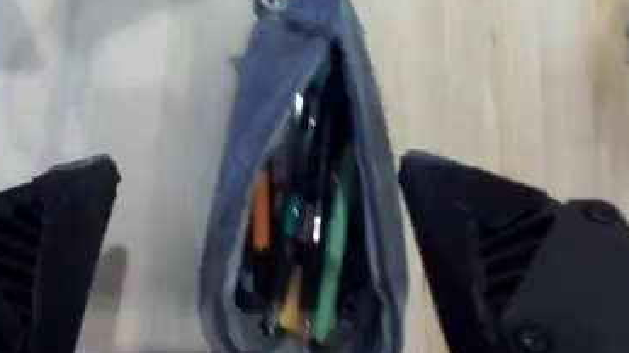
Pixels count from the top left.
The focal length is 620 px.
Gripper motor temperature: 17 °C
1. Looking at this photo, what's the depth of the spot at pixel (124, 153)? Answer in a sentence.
I'd say 0.380 metres.
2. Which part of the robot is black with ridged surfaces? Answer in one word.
Gripper
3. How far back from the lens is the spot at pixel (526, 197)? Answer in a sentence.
The spot at pixel (526, 197) sits about 0.156 metres away.
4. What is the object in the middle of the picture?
It is an open blue fabric pencil case.
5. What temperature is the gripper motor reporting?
The gripper motor is reporting 17 °C.
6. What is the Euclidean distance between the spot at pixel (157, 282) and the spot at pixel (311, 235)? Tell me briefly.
Roughly 0.098 metres in a straight line.
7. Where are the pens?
The pens are inside the open blue pencil case.
